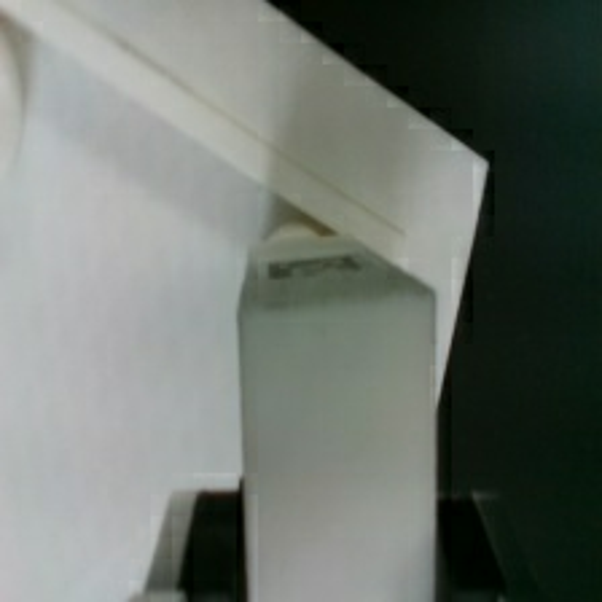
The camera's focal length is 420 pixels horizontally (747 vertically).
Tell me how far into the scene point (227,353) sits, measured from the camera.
approximately 0.151 m
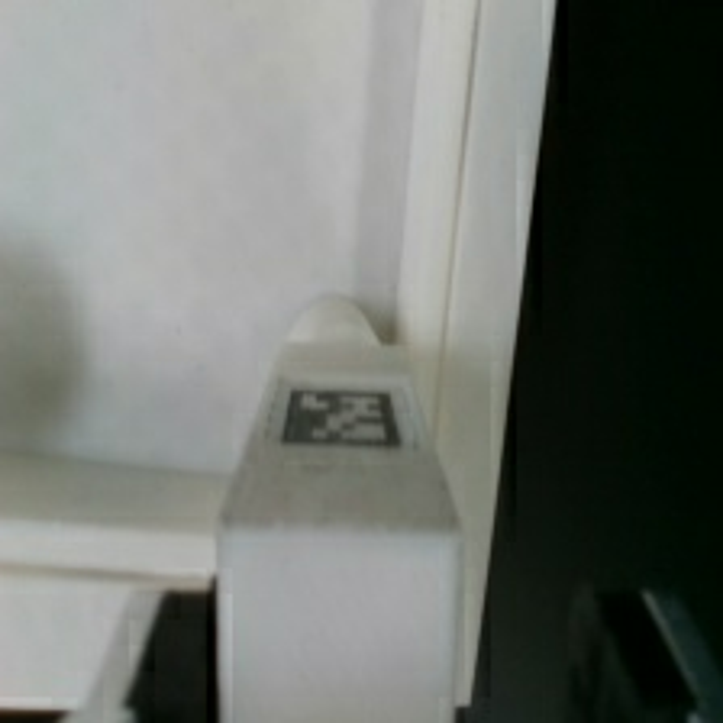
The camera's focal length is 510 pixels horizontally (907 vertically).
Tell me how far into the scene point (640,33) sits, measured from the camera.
approximately 0.167 m
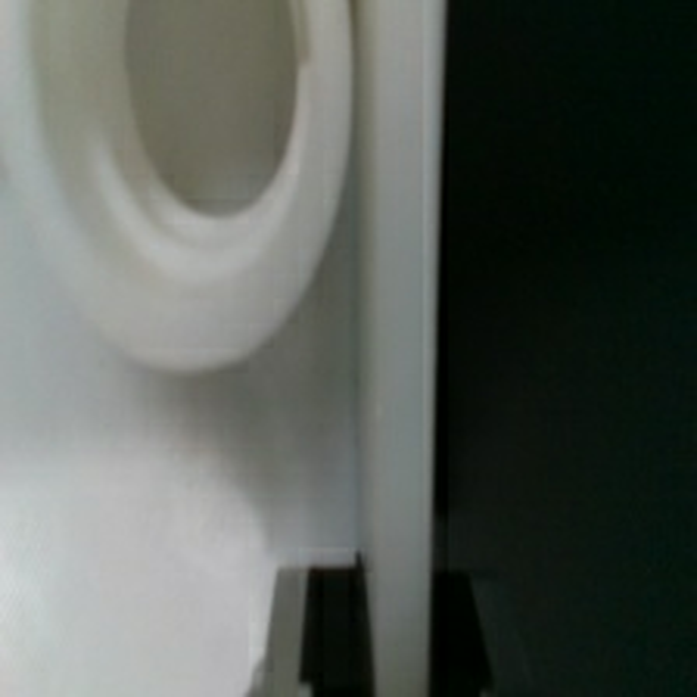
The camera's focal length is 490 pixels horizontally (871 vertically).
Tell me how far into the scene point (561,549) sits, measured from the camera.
approximately 0.134 m
